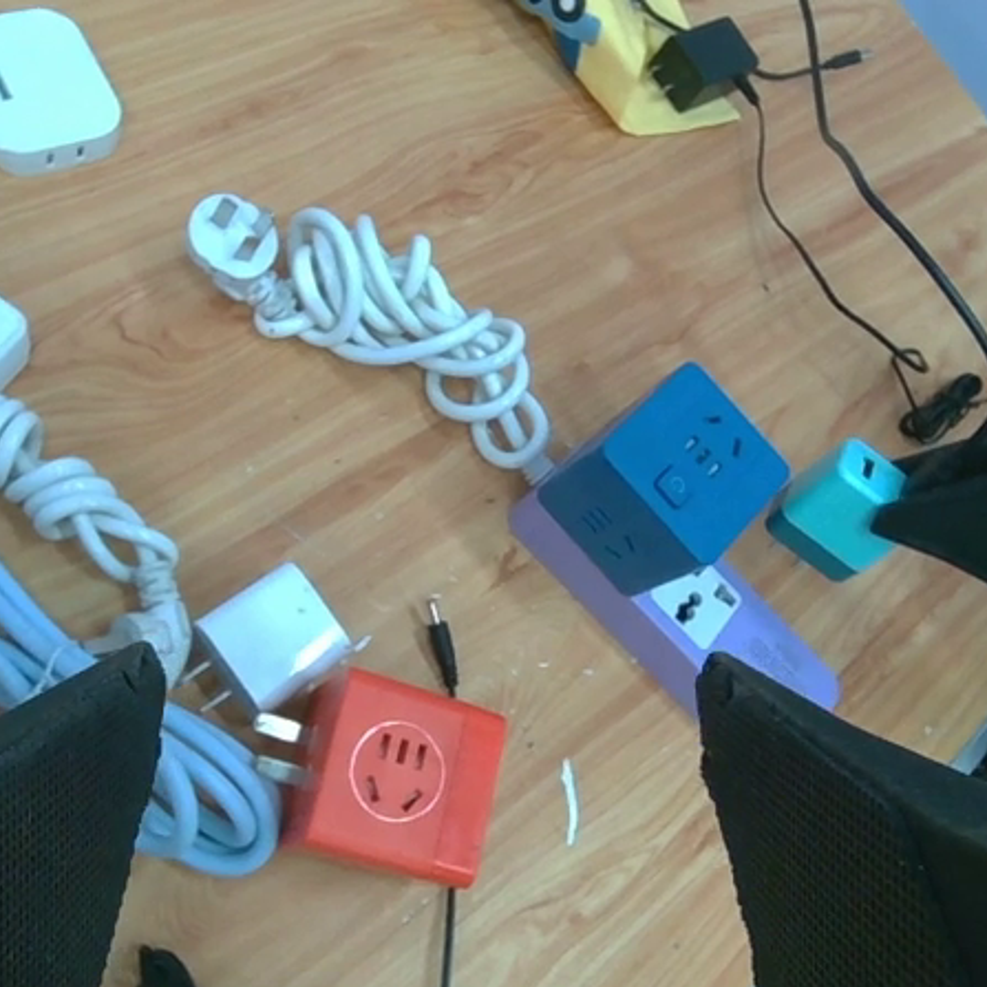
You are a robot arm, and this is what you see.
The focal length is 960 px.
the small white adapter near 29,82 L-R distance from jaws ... left 166mm
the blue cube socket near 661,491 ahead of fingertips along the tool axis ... 151mm
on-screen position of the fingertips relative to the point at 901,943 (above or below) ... above
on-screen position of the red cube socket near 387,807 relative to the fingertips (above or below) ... below
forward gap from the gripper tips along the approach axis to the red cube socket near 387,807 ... 48mm
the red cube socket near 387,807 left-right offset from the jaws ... left 13mm
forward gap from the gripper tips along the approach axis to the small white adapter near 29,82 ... 304mm
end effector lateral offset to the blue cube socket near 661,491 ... right 81mm
